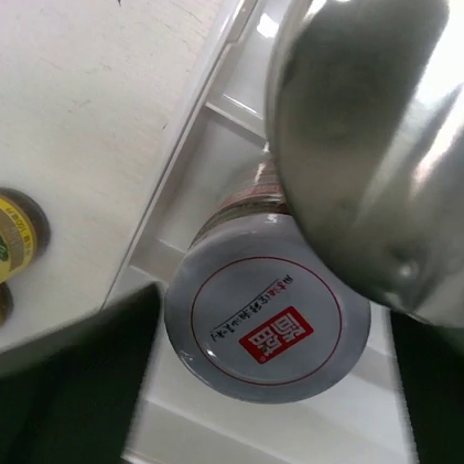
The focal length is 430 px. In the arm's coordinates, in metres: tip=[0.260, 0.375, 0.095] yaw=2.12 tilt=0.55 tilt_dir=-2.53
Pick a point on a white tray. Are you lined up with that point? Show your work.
White tray: at (337, 445)
Going straight down, the gripper lands at: (274, 293)
Gap right in the image ≈ 0.033 m
Gap up in the image ≈ -0.144 m
Image right, in the arm's axes = (cos(yaw), sin(yaw)) = (cos(2.12), sin(2.12)) = (-0.522, 0.853)
Image up, in the arm's axes = (-sin(yaw), cos(yaw)) = (-0.853, -0.522)
Move = gap right × image right + gap up × image up = 0.033 × (-0.522, 0.853) + (-0.144) × (-0.853, -0.522) = (0.106, 0.103) m
Target = tip + move = (0.260, 0.375) + (0.106, 0.103) = (0.366, 0.478) m
Distance to move = √(0.106² + 0.103²) = 0.148 m
Lined up (within 0.02 m)? 0.148 ≥ 0.02, so no
